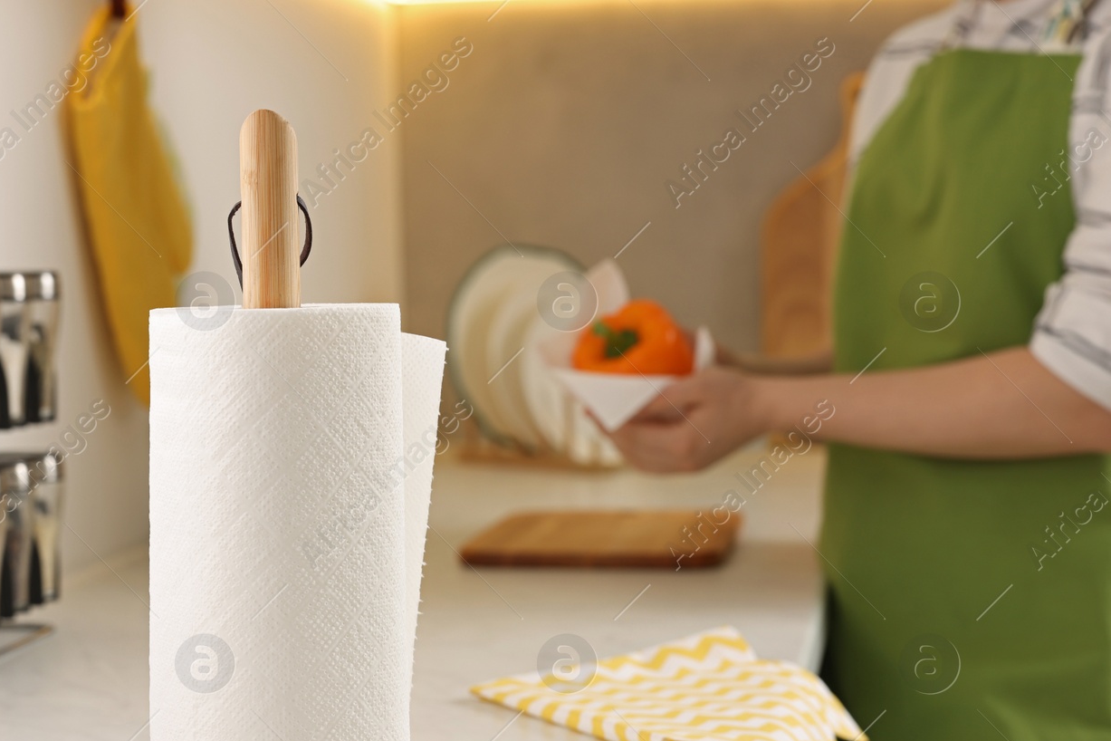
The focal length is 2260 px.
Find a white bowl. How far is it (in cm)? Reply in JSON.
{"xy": [610, 384], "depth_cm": 166.0}
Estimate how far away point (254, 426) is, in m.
0.954
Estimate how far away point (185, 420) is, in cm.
96.5
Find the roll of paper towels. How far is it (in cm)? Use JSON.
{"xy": [285, 570], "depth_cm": 96.3}
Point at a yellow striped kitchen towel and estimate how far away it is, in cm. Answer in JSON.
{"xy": [704, 712], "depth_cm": 124.6}
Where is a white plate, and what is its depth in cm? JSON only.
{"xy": [484, 314], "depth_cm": 250.9}
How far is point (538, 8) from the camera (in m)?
2.541
